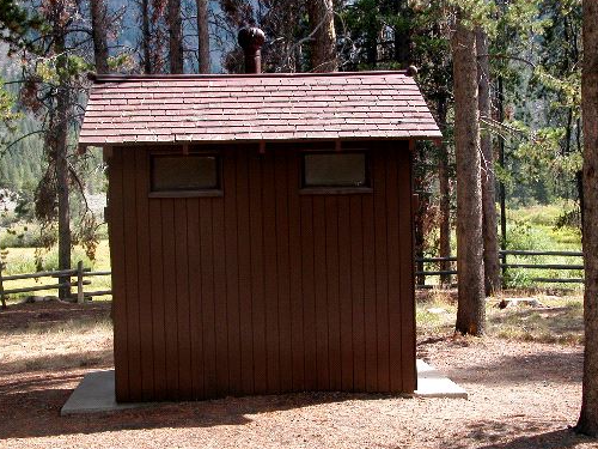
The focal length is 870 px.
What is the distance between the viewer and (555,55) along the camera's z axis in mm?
25420

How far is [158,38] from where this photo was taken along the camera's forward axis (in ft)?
69.6

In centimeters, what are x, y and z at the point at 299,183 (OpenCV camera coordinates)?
(1, -41, 877)

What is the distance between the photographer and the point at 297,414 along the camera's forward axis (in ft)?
26.5

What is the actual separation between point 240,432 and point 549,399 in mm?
3332

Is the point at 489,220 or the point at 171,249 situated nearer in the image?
the point at 171,249

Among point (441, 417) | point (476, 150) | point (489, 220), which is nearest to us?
point (441, 417)

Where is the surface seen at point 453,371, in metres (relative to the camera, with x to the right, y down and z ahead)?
(1.88, 1.78, 10.53)

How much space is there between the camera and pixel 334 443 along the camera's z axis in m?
7.16

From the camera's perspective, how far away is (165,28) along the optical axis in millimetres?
22158

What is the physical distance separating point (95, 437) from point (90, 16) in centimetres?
1298

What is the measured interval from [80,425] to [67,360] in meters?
4.79

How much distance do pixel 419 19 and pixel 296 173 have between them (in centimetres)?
489

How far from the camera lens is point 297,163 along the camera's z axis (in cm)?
876

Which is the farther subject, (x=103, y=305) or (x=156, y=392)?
(x=103, y=305)

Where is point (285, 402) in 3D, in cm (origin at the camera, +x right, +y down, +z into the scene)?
(-14, 175, 854)

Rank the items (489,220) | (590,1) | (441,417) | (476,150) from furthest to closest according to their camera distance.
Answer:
(489,220) → (476,150) → (441,417) → (590,1)

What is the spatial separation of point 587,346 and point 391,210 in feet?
8.46

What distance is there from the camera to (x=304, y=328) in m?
8.82

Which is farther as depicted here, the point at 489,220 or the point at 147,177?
the point at 489,220

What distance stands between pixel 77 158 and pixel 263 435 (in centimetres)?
1561

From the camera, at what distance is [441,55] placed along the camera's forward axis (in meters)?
20.5

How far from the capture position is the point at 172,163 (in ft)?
28.6
